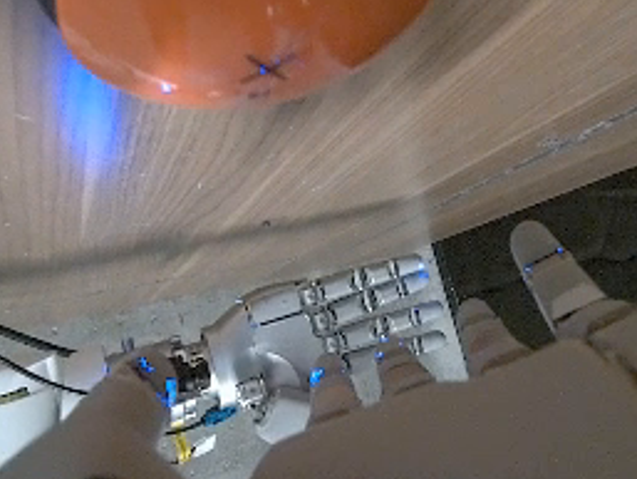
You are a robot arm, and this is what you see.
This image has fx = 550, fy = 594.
(1) Is the surface at (348, 336) farther from the camera than the surface at (140, 224), or is it the other way around?
Solution: Probably the surface at (348, 336).
(2) Is the surface at (90, 269) farther from the camera than the surface at (598, 13), or is it the other way around?
Solution: Probably the surface at (90, 269).
(3) Is the surface at (50, 174) farther from the camera than the surface at (202, 254), or is it the other way around?
Solution: Probably the surface at (202, 254).
(4) From this vantage point, how far off is the surface at (21, 403)? No need to be exact.
Solution: About 43 cm.
(5) Using depth, how far is the surface at (50, 174) from the surface at (140, 224)? No need to be exact.
Solution: Roughly 13 cm.
